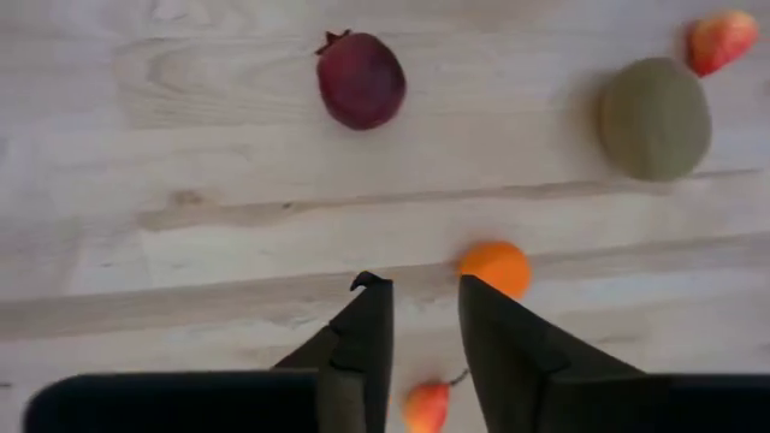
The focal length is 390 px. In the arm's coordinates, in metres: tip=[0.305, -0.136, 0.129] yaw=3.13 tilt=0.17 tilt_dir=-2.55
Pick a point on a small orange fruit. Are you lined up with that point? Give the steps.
Small orange fruit: at (493, 267)
Spot straight below the gripper: (373, 196)
Gap right in the image ≈ 0.068 m
Gap up in the image ≈ -0.040 m
Image right, in the arm's axes = (cos(yaw), sin(yaw)) = (cos(3.13), sin(3.13)) = (-1.000, 0.012)
Image up, in the arm's axes = (-sin(yaw), cos(yaw)) = (-0.012, -1.000)
Move = gap right × image right + gap up × image up = 0.068 × (-1.000, 0.012) + (-0.040) × (-0.012, -1.000) = (-0.068, 0.041) m
Target = tip + move = (0.305, -0.136) + (-0.068, 0.041) = (0.237, -0.095) m
Distance to move = √((-0.068)² + 0.041²) = 0.079 m
Lined up (within 0.02 m)? 0.079 ≥ 0.02, so no
